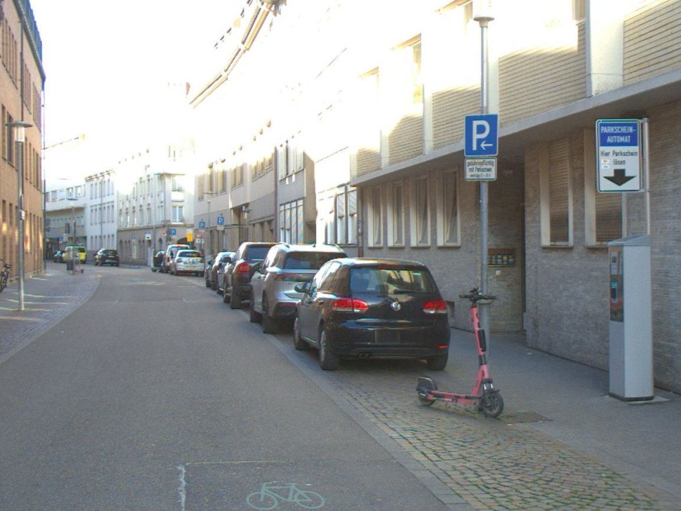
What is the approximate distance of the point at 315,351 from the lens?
50.0 feet

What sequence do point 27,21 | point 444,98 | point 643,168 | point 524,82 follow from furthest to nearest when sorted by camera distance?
point 27,21 > point 444,98 > point 524,82 > point 643,168

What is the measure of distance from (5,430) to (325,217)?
23.0 meters

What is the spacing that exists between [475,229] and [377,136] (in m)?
6.48

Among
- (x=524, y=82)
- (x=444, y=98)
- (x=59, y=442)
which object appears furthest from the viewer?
(x=444, y=98)

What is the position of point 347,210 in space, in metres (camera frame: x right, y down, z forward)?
(0.21, -1.26, 27.89)

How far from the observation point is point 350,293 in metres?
12.6

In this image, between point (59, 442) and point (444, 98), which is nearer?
point (59, 442)

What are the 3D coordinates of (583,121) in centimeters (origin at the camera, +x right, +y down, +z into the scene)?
(306, -160, 1183)

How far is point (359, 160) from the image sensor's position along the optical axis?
25037 mm

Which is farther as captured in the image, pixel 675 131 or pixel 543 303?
pixel 543 303

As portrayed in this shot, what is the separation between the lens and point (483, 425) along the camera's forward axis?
9046mm

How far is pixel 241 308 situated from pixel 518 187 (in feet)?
33.0

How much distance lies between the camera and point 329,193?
101 feet

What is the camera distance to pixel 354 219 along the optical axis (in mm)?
27366

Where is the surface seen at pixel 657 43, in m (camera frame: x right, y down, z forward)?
(3.43, -2.19, 10.10)

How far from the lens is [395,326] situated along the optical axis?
1243cm

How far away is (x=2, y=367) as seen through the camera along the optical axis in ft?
45.6

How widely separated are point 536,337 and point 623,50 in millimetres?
5512

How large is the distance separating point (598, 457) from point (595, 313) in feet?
16.7

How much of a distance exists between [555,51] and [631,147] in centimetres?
335

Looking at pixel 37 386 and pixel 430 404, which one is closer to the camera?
pixel 430 404

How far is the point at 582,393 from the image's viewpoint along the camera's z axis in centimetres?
1046
